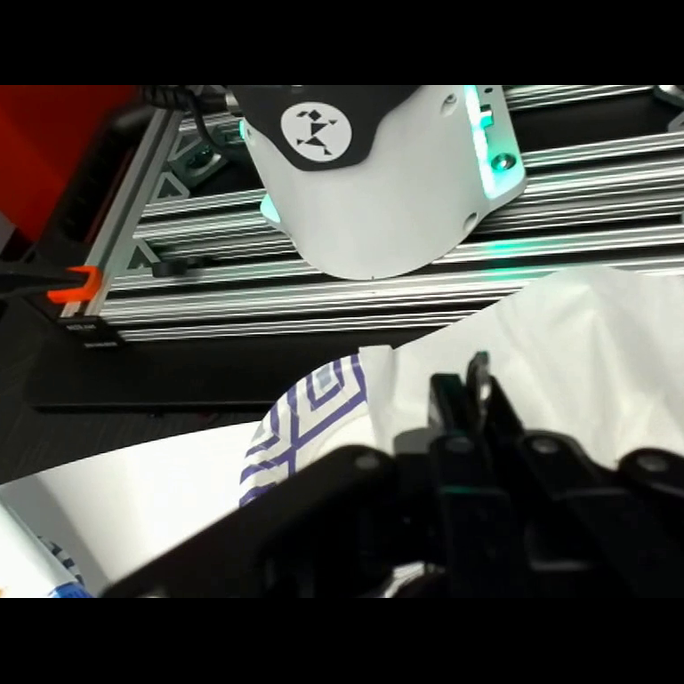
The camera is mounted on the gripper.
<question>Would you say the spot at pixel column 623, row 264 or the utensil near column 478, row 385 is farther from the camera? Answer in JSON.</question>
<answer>{"result": "spot at pixel column 623, row 264"}</answer>
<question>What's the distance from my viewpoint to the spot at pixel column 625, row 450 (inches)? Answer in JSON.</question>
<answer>{"result_in": 13.1}</answer>
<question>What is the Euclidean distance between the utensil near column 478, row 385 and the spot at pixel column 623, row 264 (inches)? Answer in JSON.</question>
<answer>{"result_in": 9.6}</answer>
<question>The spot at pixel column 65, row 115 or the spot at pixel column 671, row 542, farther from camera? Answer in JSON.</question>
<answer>{"result": "spot at pixel column 65, row 115"}</answer>
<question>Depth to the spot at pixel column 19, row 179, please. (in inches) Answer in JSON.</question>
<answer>{"result_in": 68.8}</answer>
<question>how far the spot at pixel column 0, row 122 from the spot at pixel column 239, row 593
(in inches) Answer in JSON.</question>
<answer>{"result_in": 70.2}</answer>
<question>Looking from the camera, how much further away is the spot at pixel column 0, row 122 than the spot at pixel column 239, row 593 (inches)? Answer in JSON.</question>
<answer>{"result_in": 58.6}</answer>
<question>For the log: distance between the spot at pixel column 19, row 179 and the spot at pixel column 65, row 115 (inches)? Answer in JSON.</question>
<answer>{"result_in": 8.3}</answer>
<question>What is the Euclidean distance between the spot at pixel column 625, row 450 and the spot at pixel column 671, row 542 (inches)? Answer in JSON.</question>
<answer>{"result_in": 10.3}</answer>
